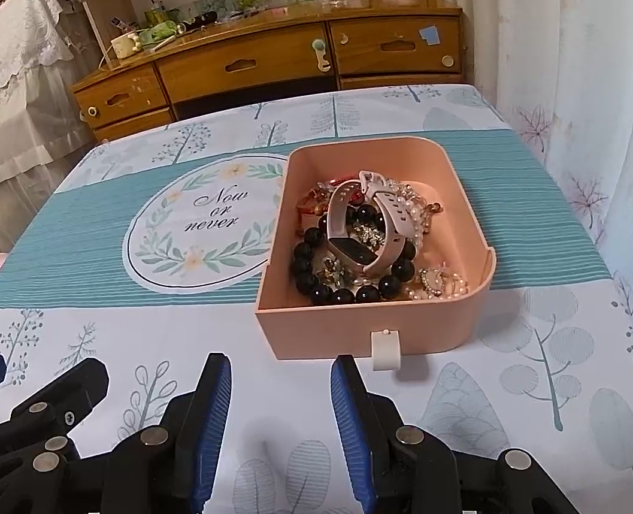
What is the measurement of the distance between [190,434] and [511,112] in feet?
2.465

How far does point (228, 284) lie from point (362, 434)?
208 millimetres

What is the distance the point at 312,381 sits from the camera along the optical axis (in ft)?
0.672

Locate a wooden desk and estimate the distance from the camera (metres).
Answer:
(263, 60), 0.869 metres

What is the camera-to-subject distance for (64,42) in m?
0.904

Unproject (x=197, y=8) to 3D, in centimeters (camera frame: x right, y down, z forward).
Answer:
(-45.0, -102.1, 118.1)

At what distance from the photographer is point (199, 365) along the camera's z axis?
0.224 metres

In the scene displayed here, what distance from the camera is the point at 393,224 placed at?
0.213m

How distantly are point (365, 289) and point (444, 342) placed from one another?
2.28 inches

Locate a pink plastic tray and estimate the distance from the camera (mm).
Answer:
(461, 312), 180 mm

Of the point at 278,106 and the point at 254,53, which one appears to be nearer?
the point at 278,106

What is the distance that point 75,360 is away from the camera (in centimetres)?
23.9

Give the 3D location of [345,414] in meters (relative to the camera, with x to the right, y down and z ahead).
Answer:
(0.009, 0.043, 0.095)

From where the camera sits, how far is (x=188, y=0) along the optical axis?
115.5 cm

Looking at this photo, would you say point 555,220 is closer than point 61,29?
Yes

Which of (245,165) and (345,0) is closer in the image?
(245,165)

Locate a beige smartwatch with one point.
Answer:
[383,231]

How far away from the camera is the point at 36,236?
392 millimetres

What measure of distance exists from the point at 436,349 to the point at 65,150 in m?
1.335

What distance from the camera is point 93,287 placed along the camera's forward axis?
297 mm
